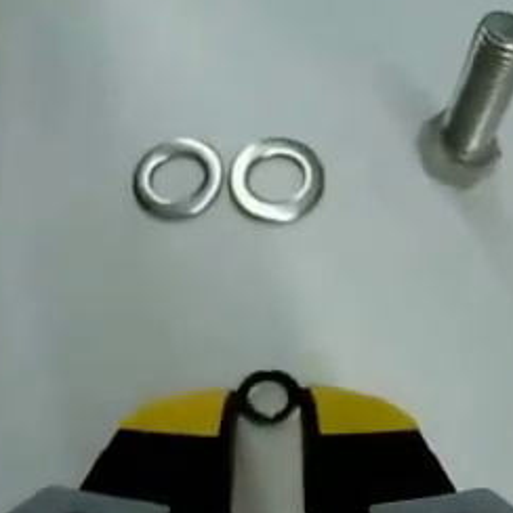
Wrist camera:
Relative to the camera, the small silver washer at <295, 207> sits at a depth of 16.2 centimetres.
The estimated width of the small silver washer at <295, 207> is 3.5 centimetres.
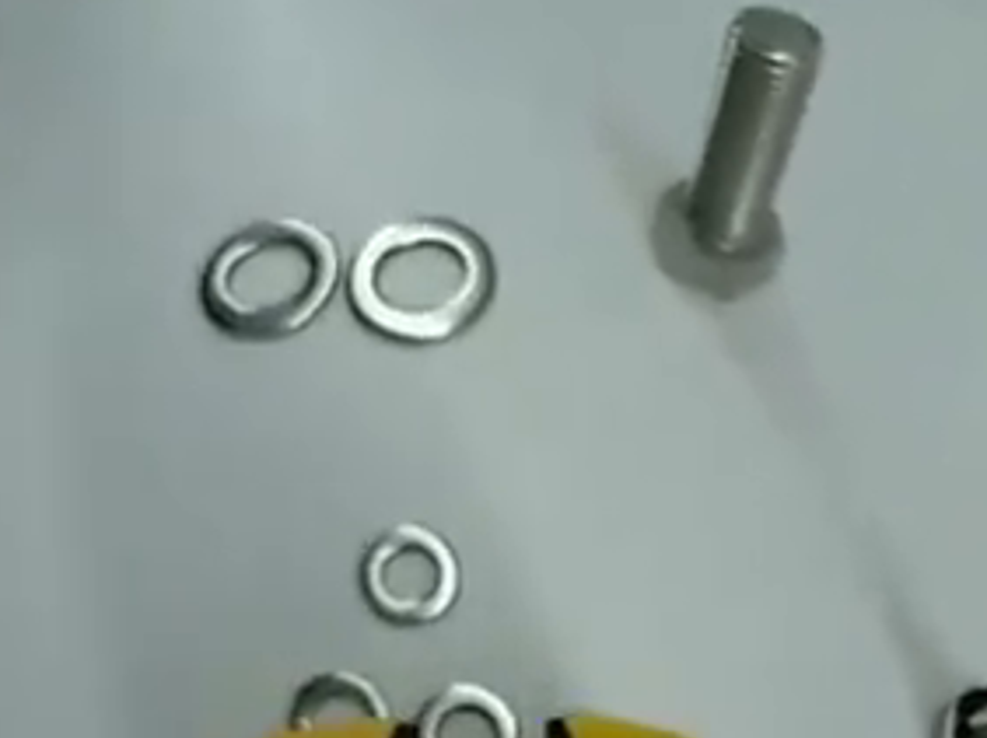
Relative to the camera, the small silver washer at <428, 232> sits at a depth of 18.4 centimetres.
